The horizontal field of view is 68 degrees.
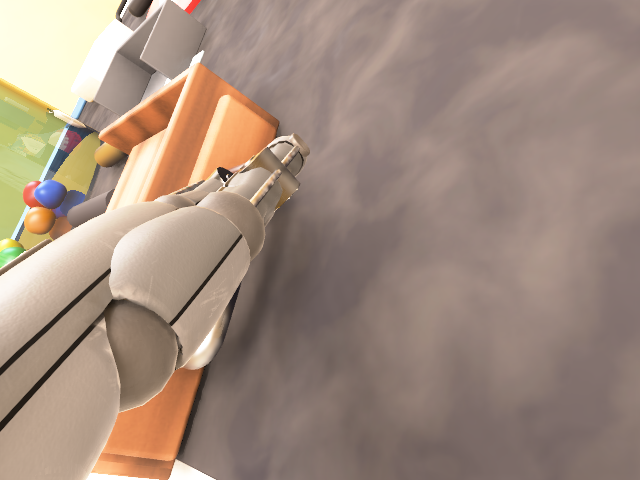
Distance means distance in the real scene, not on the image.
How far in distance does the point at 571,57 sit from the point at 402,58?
0.303 ft

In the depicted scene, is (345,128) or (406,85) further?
(345,128)

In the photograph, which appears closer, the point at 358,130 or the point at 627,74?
the point at 627,74

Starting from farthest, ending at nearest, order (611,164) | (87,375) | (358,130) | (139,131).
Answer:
(139,131) > (358,130) > (611,164) > (87,375)

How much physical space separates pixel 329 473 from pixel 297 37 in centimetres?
29.3

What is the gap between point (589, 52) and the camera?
0.17 meters

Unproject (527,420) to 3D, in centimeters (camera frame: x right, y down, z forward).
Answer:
(5.9, 5.1, 13.5)

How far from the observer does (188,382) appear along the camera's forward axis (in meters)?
0.25

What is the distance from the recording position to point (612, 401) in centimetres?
12.2

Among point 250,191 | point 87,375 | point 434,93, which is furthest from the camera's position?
point 434,93

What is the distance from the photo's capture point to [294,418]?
0.652ft

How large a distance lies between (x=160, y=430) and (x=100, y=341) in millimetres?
187

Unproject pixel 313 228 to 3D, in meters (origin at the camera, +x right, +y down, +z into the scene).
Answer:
(-0.003, -0.006, 0.242)

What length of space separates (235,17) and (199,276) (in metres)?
0.45

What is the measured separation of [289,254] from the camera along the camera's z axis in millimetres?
248

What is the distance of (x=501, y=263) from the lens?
0.16m

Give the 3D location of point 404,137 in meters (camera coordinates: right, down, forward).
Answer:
(0.039, -0.047, 0.221)

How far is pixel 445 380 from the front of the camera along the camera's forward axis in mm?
158

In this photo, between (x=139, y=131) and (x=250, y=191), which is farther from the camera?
(x=139, y=131)

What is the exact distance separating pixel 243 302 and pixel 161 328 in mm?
182

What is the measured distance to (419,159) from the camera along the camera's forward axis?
0.21 meters

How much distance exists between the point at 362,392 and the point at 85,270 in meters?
0.13

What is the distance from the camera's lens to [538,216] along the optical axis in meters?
0.16
